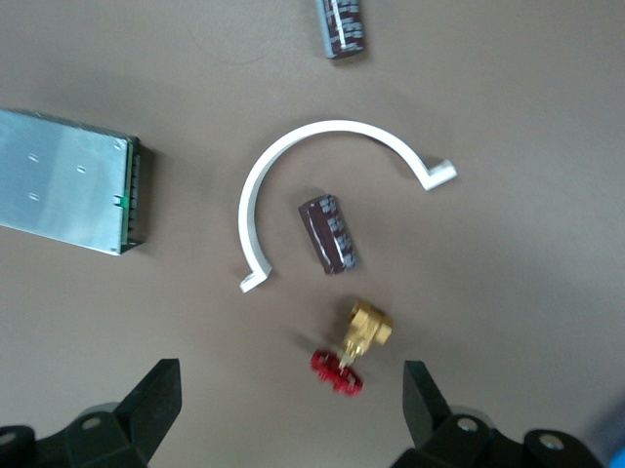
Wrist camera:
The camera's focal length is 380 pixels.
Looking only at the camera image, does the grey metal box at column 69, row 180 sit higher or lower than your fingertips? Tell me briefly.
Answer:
In the camera image, the grey metal box at column 69, row 180 appears higher than the fingertips.
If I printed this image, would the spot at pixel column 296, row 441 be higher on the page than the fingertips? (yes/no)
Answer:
No.
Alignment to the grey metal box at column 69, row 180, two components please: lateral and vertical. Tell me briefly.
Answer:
It needs 0.190 m to the left and 0.096 m up.
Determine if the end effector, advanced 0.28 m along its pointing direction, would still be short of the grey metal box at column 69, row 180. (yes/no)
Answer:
No
